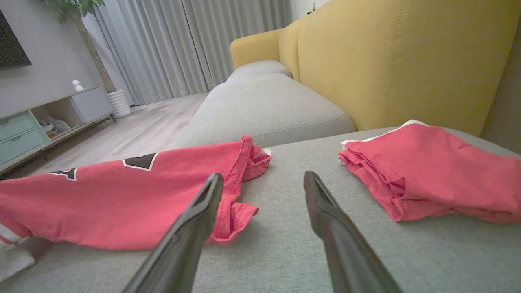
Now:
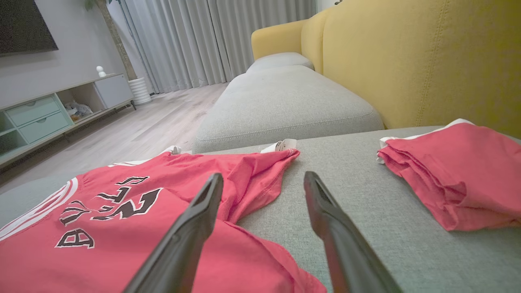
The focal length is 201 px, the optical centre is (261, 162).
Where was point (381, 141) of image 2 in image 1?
[342, 144]
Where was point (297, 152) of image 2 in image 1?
[270, 158]
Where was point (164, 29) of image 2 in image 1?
[142, 40]
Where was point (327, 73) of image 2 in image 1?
[304, 79]
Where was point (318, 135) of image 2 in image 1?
[294, 140]
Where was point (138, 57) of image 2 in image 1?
[116, 69]
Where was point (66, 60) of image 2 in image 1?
[40, 75]
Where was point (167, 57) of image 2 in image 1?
[146, 68]
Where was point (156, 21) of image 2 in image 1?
[133, 33]
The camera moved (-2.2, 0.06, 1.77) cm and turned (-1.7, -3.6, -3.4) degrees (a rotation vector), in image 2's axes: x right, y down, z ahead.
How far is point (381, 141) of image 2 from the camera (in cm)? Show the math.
Same point in image 1: (342, 144)
Lens distortion: small
Without the rotation = (342, 144) rotated by (1.7, 3.6, 3.4) degrees = (358, 143)
Disparity in x = 358 - 381 = -23 px
Pixels from centre = 358 - 261 = 97 px
Depth = (focal length * move right - pixels from centre * move ahead) / disparity = (201 * (-2.2) - 97 * 1.77) / (-23) = (-442.2 - 171.69) / (-23) = -613.89 / (-23) = 26.7 cm
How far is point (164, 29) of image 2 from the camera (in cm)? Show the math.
Same point in image 1: (142, 40)
Lens distortion: small
Without the rotation = (142, 40) rotated by (1.7, 3.6, 3.4) degrees = (164, 30)
Disparity in y = 30 - 29 = 1 px, too small to triangulate
Depth by eye: about 307.3 cm
